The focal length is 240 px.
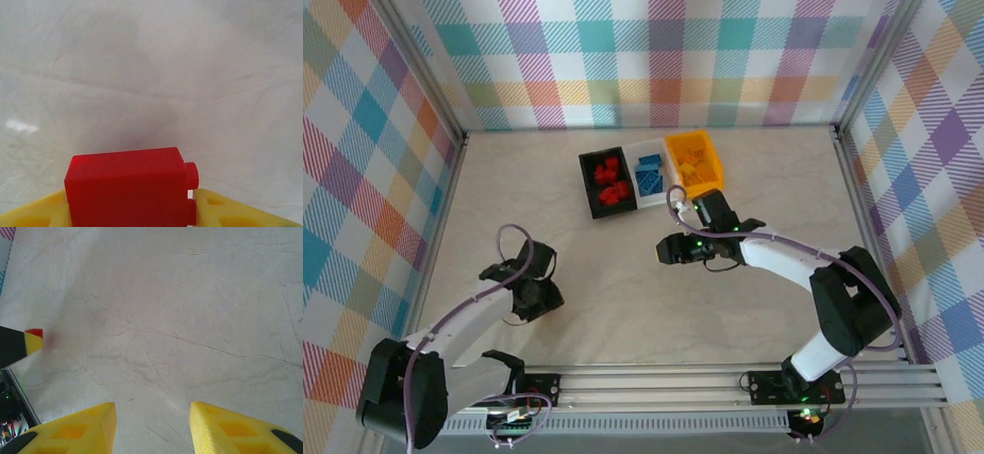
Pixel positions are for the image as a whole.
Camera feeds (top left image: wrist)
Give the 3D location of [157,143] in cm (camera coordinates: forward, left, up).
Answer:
(10.9, -0.3, -1.3)

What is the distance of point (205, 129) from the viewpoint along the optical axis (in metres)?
0.112

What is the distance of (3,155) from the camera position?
0.097 metres

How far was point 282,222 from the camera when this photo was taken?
67 mm

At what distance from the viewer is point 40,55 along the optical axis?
8.9cm

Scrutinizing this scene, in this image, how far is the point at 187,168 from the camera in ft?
0.276

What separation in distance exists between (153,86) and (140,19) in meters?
0.027

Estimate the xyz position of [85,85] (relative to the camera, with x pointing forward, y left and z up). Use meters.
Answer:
(0.096, 0.026, 0.011)

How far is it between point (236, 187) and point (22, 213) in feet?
0.324

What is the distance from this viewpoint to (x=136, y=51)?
0.096m

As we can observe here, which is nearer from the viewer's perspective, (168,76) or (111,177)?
(111,177)

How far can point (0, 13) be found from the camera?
0.083 meters

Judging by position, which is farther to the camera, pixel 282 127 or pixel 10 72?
pixel 282 127

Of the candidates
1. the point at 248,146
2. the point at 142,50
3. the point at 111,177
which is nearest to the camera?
the point at 111,177

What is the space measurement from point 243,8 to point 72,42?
7.0cm

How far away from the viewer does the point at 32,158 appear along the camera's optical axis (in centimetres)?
10.0

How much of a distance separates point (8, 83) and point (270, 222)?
0.325 feet
